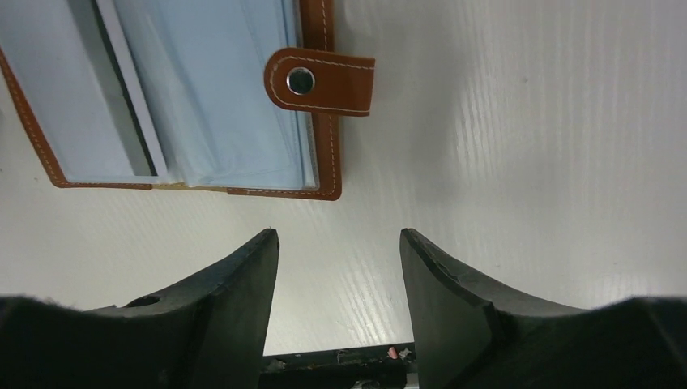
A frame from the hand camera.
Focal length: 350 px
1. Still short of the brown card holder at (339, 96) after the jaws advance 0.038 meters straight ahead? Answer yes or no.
no
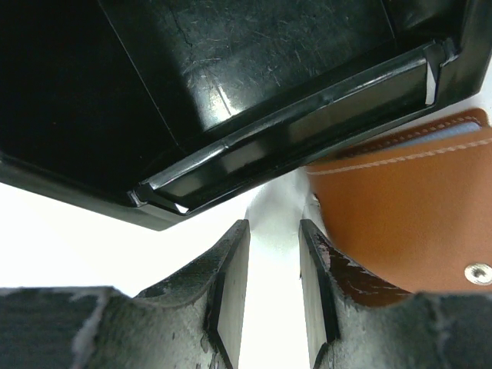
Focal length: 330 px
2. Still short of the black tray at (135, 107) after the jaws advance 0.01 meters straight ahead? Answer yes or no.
yes
